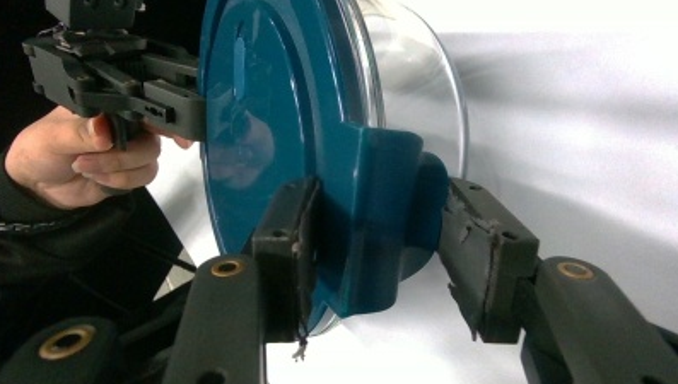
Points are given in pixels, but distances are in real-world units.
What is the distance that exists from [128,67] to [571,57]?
0.812ft

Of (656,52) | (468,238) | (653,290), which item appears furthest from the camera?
(656,52)

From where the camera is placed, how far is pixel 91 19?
228 millimetres

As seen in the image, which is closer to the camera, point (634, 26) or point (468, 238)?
point (468, 238)

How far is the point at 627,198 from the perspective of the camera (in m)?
0.127

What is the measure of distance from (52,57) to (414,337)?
0.242 meters

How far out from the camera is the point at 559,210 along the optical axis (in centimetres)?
14.1

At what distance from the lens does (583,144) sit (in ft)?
0.470

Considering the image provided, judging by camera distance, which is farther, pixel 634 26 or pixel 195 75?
pixel 195 75

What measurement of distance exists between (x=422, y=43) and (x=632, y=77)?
0.116m

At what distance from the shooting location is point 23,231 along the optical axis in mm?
321

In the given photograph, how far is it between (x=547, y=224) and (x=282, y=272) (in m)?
0.117

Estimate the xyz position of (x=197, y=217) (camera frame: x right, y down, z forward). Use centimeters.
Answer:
(-13.9, 2.5, 36.3)

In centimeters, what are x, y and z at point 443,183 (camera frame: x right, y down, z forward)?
(2.8, -0.2, 9.8)

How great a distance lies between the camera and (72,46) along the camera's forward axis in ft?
0.705

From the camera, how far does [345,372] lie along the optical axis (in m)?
0.180

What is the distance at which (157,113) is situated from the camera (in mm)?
199

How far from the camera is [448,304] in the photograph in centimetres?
15.8

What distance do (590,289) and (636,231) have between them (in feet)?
0.269

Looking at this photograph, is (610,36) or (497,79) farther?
(497,79)

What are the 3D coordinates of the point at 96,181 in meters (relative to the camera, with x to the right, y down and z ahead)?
(-0.174, -0.007, 0.266)

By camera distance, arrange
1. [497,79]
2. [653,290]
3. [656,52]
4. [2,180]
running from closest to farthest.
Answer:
[653,290], [656,52], [497,79], [2,180]

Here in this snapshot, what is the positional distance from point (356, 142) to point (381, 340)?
0.405 feet
